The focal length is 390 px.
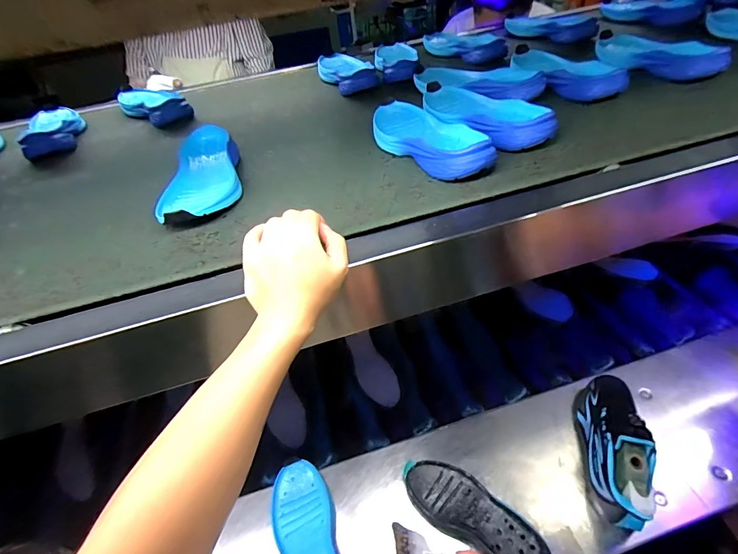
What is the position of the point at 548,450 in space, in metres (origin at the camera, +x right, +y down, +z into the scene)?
(0.284, 0.275, 0.619)

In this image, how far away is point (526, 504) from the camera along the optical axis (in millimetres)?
568

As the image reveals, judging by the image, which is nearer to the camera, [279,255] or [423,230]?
[279,255]

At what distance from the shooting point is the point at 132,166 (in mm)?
670

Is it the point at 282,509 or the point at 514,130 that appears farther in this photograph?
the point at 282,509

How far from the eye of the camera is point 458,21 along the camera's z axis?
4.298ft

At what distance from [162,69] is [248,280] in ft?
3.631

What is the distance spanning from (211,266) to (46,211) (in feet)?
1.019

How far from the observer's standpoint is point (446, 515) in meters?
0.550

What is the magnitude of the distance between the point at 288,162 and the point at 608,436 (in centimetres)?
60.6

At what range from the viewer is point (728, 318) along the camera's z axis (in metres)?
0.791

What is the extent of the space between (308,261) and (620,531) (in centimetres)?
56.5

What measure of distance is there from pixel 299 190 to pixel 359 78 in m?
0.328

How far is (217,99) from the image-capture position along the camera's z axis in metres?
0.764

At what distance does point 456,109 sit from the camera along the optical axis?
58.4 centimetres

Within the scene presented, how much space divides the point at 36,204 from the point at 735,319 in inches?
48.41

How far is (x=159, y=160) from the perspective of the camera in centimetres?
69.2

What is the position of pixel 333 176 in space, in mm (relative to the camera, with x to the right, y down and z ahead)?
(-47, -136, 530)

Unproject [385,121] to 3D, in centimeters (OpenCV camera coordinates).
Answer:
(2.4, -23.2, 58.6)

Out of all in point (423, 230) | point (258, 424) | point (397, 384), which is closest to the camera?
point (258, 424)

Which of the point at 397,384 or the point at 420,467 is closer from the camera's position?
the point at 420,467

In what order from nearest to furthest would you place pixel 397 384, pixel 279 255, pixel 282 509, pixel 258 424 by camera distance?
pixel 258 424, pixel 279 255, pixel 282 509, pixel 397 384

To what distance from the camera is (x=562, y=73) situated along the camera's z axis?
61.0 cm
